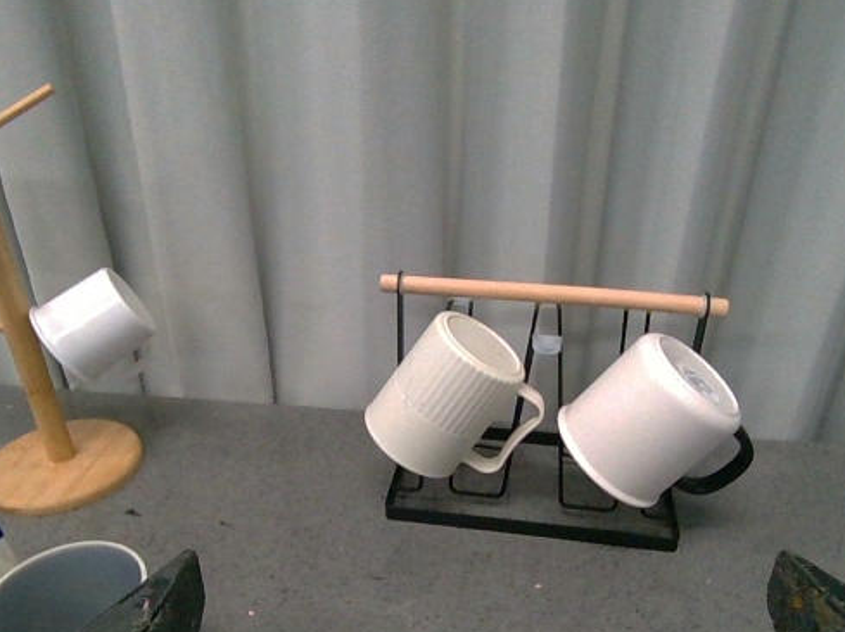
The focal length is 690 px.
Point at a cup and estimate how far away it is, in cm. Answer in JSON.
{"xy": [462, 375], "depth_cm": 45.5}
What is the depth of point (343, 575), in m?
0.491
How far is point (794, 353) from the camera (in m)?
0.617
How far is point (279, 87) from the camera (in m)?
0.545
